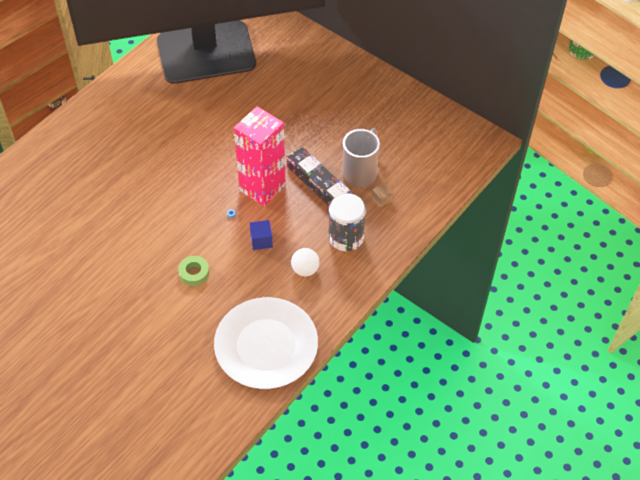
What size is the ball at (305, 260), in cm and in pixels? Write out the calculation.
Real span ~ 5.5 cm
Edge pixels: (305, 248), (305, 275)
Span in the image = 275 - 248 = 27 px
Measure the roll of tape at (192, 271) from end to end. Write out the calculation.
Real span ~ 6.1 cm
Edge pixels: (178, 271), (208, 271)
Span in the image = 208 - 178 = 30 px
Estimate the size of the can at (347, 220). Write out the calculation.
Real span ~ 12.1 cm
Edge pixels: (347, 194), (347, 250)
Span in the image = 250 - 194 = 56 px
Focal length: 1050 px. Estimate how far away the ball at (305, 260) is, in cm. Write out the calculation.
Distance = focal length * real span / span in the image = 1050 * 5.5 / 27 = 213.9 cm
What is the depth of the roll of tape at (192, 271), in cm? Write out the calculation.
Distance = focal length * real span / span in the image = 1050 * 6.1 / 30 = 213.5 cm
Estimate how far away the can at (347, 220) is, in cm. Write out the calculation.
Distance = focal length * real span / span in the image = 1050 * 12.1 / 56 = 226.9 cm
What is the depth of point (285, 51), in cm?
251.6
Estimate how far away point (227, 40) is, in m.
2.522
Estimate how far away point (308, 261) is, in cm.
211.3
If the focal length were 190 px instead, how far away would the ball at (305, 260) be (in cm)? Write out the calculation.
Distance = focal length * real span / span in the image = 190 * 5.5 / 27 = 38.7 cm
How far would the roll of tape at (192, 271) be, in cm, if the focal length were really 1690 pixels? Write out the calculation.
Distance = focal length * real span / span in the image = 1690 * 6.1 / 30 = 343.6 cm
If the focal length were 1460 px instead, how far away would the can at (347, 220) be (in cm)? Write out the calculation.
Distance = focal length * real span / span in the image = 1460 * 12.1 / 56 = 315.5 cm
